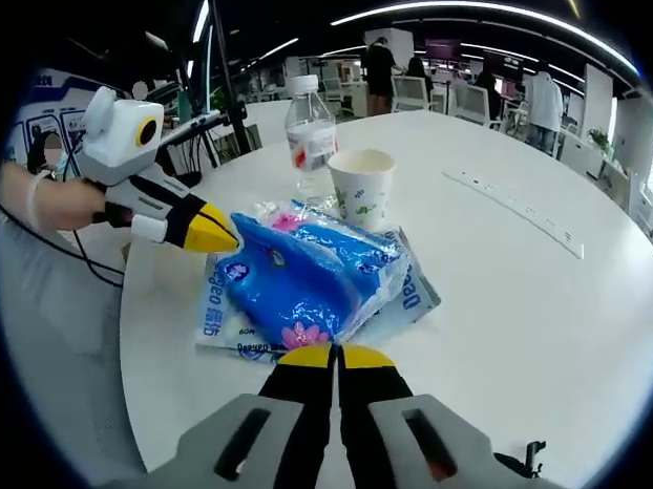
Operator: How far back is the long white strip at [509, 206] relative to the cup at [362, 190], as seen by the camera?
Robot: My estimate is 2.0 inches.
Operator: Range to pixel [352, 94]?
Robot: Maybe 141.3 inches.
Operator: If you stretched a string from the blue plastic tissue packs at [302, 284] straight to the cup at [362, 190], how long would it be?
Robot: About 4.5 inches, straight-line.
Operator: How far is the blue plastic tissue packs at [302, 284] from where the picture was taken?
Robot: Depth: 5.9 inches.
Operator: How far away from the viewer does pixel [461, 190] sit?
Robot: I'd say 11.9 inches.
